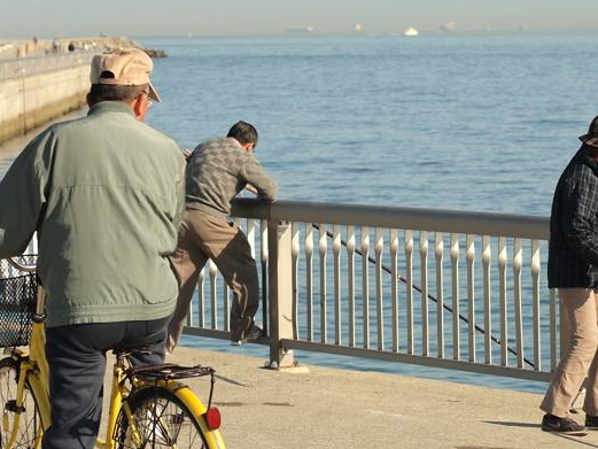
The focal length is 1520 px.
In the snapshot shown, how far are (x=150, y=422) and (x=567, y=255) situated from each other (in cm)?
348

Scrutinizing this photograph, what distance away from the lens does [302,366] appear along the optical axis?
10.0 metres

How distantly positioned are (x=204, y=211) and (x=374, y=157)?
42.3 meters

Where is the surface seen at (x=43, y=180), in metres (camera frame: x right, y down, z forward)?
(-0.77, -0.13, 4.59)

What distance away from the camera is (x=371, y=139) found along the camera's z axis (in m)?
60.9

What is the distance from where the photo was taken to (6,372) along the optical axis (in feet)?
17.9

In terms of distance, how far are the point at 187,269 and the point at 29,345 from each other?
4.97 metres

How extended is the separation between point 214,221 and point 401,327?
8563mm

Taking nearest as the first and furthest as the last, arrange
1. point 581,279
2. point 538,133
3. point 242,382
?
point 581,279
point 242,382
point 538,133

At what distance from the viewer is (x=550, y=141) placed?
188 feet

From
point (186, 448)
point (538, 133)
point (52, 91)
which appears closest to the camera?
point (186, 448)

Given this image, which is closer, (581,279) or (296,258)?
(581,279)

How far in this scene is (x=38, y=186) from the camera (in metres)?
4.59

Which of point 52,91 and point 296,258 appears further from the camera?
point 52,91

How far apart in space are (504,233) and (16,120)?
53745mm

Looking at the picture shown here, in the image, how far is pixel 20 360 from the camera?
528 centimetres

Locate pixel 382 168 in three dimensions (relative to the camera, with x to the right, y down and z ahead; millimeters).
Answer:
(2666, -1789, 48151)

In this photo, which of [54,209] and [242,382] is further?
[242,382]

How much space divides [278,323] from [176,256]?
2.73ft

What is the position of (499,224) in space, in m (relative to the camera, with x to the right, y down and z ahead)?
(1.15, 0.00, 8.66)

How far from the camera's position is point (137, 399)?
4733 millimetres

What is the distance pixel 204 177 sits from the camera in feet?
32.6

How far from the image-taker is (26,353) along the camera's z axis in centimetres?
605
